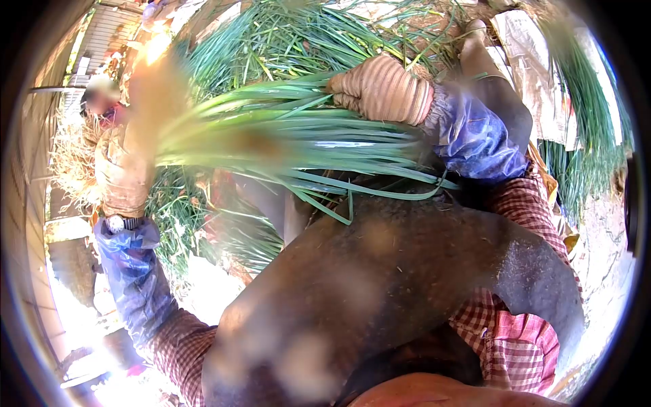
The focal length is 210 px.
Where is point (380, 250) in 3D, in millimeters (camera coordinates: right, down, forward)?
(58, 45, 201)

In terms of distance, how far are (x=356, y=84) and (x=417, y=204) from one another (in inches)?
6.29

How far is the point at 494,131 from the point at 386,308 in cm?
26.2

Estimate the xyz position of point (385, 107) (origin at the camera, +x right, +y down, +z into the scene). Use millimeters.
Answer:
(75, -118, 226)

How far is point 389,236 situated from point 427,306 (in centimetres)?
8.6

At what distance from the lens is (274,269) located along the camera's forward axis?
230 millimetres

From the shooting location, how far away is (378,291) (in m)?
0.169

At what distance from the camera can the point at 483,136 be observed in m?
0.195

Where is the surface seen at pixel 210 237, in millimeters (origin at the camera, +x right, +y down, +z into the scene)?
(-662, 188, 1083)

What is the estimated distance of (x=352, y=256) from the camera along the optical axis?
8.24 inches

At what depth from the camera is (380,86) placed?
207 mm

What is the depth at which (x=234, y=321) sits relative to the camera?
17.9 cm

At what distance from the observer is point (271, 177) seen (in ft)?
0.767

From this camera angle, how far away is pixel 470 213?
0.617 ft

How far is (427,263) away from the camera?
172mm
